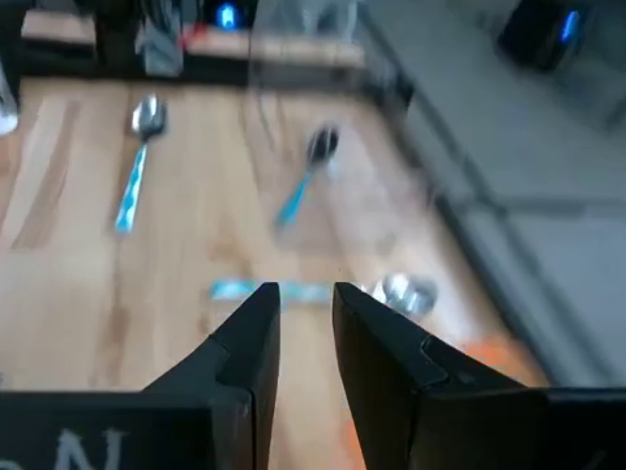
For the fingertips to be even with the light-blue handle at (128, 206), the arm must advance twenty-nine centimetres.
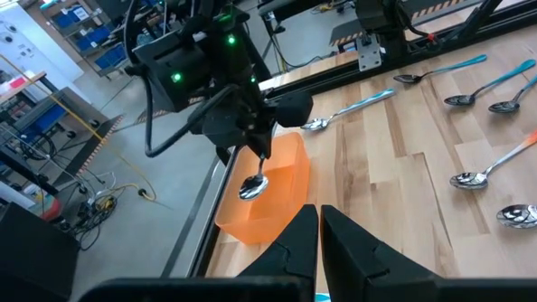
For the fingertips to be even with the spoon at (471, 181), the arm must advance twenty-five centimetres.
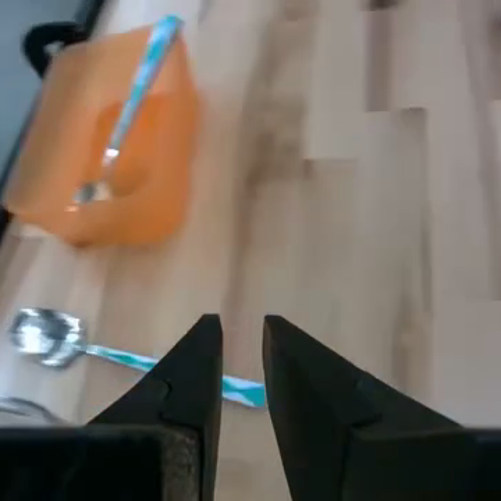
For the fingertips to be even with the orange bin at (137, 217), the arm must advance twenty-two centimetres.
